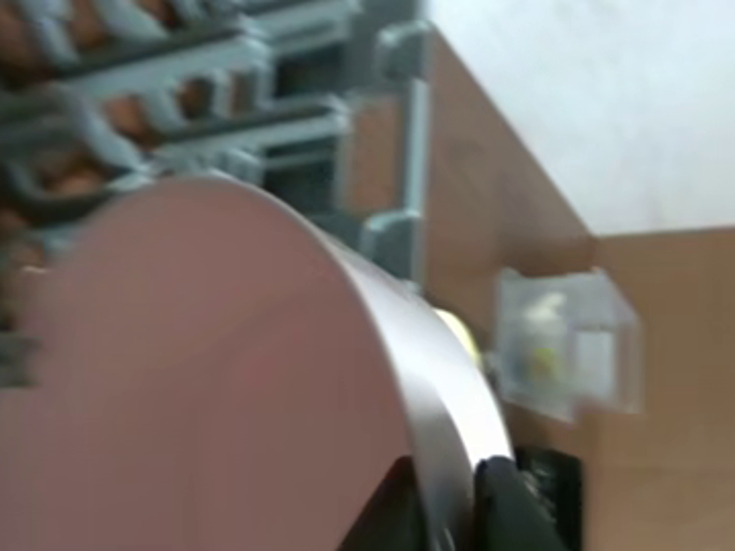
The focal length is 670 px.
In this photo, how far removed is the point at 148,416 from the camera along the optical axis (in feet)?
0.53

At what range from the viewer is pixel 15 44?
0.765 feet

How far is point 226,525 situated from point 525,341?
58.2 cm

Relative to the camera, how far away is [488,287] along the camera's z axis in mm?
670

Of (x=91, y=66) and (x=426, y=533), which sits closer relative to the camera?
(x=426, y=533)

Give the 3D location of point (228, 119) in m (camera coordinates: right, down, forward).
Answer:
(-0.055, -0.063, 0.274)

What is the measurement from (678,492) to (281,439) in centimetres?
110.9

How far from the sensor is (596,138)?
0.80 metres

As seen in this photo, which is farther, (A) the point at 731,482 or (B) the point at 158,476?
(A) the point at 731,482

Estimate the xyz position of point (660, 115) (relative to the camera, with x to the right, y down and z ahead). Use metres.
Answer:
(0.339, -0.184, 0.731)

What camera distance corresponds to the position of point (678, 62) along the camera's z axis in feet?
2.03

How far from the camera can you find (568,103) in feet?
2.35

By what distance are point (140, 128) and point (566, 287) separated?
511mm

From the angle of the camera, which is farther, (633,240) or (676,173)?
(633,240)

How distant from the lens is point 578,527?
0.79 m

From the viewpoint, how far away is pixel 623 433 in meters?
1.12

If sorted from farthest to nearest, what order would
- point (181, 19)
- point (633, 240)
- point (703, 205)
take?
1. point (633, 240)
2. point (703, 205)
3. point (181, 19)

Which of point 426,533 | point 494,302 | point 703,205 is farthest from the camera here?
point 703,205

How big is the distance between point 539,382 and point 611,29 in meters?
0.36

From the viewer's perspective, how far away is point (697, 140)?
0.79 metres

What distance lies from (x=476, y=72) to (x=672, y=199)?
0.50 m

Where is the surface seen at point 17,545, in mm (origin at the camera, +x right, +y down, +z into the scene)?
(-75, 58, 154)

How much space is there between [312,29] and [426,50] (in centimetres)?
6.3
